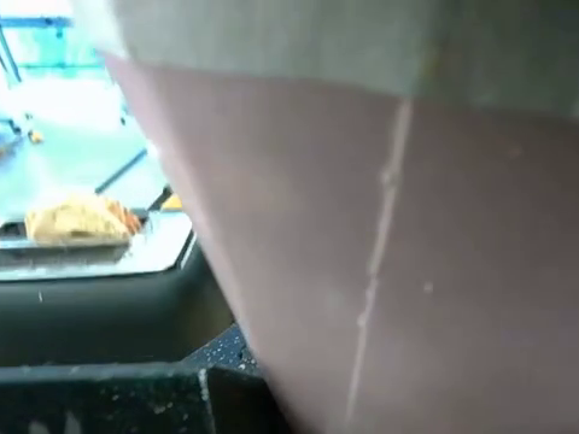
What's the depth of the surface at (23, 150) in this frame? roughly 3.47 metres
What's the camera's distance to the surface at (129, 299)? roughly 0.31 metres
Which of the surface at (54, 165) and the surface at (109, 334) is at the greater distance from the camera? the surface at (54, 165)
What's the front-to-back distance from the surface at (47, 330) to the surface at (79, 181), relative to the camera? roughly 2.56 metres
